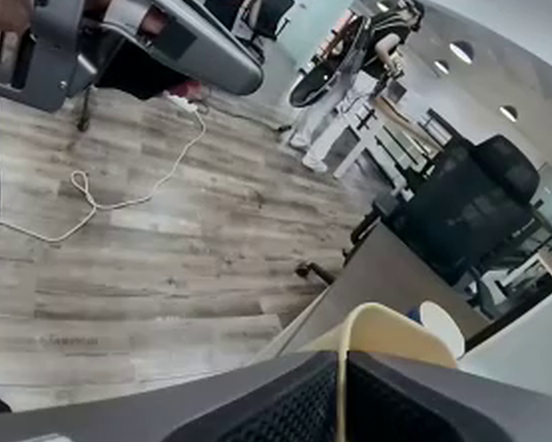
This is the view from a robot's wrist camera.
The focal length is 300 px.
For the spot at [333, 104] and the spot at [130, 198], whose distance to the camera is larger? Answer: The spot at [333, 104].
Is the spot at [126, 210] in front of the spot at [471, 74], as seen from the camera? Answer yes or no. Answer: Yes.
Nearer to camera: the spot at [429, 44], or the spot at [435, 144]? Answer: The spot at [435, 144].
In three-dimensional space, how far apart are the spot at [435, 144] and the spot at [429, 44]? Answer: 267cm.
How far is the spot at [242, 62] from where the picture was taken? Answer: 18cm.
